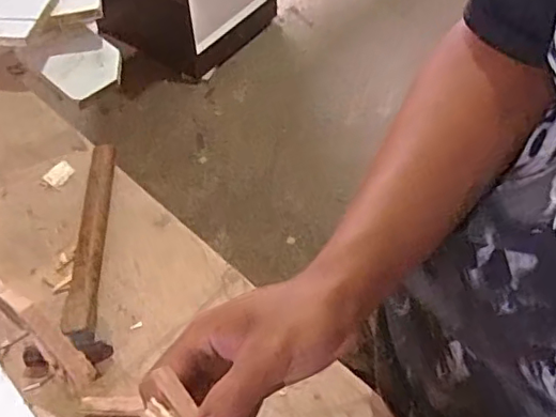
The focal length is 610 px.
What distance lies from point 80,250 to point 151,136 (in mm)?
1046

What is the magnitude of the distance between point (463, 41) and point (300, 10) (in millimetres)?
1684

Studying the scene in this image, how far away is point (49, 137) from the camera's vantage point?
0.86 m

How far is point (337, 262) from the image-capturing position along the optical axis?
0.36 m

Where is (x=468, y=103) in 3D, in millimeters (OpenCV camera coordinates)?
(129, -72, 423)

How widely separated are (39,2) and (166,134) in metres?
0.84

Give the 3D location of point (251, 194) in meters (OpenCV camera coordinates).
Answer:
(-0.074, -0.041, 1.722)

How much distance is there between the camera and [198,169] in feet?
5.67

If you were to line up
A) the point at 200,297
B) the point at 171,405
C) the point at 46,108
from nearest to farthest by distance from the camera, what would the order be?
1. the point at 171,405
2. the point at 200,297
3. the point at 46,108

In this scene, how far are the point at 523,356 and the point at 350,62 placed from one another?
1.71m

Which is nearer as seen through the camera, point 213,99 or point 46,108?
point 46,108

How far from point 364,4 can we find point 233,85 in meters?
0.57

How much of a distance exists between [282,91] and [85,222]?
124.2 cm

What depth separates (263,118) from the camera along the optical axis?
6.058 ft

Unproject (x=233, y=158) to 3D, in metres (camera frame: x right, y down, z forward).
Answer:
(-0.129, -0.144, 1.770)

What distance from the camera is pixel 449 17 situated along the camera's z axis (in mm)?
2063

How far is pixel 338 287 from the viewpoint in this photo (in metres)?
0.35

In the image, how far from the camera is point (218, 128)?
5.890ft

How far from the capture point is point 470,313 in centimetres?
42.8

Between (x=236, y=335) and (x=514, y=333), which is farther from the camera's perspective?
(x=514, y=333)

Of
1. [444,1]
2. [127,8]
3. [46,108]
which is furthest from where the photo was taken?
[444,1]

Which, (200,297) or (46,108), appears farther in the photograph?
(46,108)

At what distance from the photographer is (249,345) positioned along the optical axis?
32.6 cm
